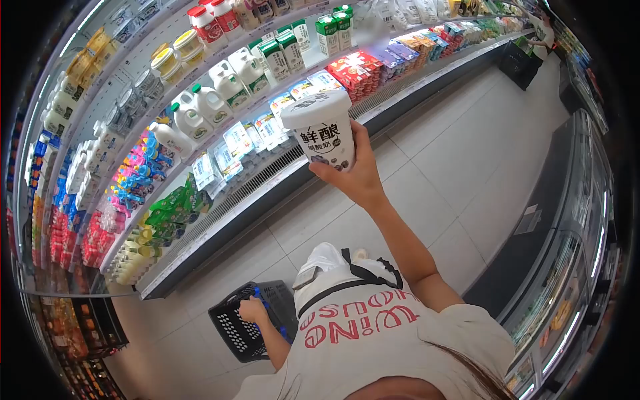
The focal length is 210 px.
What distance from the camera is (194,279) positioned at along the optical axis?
142.7 cm

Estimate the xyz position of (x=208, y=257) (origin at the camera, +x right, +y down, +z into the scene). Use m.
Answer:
(-0.822, 0.415, 1.318)

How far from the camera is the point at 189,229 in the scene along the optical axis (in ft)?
3.696

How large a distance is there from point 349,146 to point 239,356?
4.105 ft

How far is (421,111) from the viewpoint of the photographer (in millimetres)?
1390

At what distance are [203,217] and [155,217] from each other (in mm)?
351

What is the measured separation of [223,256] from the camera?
140.2 centimetres

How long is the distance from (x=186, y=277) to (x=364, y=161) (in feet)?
5.882

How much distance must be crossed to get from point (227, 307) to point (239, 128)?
42.06 inches

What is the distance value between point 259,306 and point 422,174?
1506 millimetres

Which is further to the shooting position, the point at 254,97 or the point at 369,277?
the point at 254,97

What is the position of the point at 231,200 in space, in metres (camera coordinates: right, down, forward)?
(-0.515, -0.005, 1.130)

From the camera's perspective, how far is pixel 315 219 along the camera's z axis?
1458 millimetres

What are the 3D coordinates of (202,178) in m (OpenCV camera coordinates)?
(-0.627, -0.125, 0.973)

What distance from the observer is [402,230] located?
0.328 metres

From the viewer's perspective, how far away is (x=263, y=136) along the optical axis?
1058 mm

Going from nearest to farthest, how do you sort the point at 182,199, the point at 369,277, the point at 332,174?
the point at 332,174 < the point at 369,277 < the point at 182,199

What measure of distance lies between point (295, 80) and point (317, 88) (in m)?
0.151

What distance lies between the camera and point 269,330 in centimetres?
49.5

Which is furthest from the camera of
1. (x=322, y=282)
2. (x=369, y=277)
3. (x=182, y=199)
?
(x=182, y=199)

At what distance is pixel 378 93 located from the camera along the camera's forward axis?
3.749 feet

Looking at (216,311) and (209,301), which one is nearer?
(216,311)

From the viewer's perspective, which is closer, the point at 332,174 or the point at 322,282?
the point at 332,174
